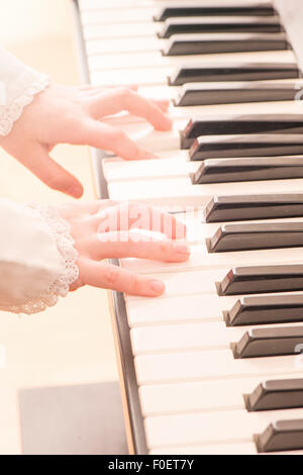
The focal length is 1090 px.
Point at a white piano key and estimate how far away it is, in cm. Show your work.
Pixel: (179, 60)
Endpoints: (88, 62), (294, 56)
Apparent size = √((294 - 88)² + (62 - 56)²) = 206 px
Actual size ≈ 14.5 cm
Depth = focal length · actual size / apparent size = 1090 · 14.5 / 206 = 76.7 cm
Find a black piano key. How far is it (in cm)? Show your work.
Pixel: (223, 43)
Endpoints: (161, 51), (287, 40)
Apparent size = √((287 - 161)² + (51 - 40)²) = 126 px
Actual size ≈ 9.0 cm
Depth = focal length · actual size / apparent size = 1090 · 9.0 / 126 = 77.9 cm
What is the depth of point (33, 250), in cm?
64.1
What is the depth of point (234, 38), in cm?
77.1
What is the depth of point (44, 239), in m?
0.645
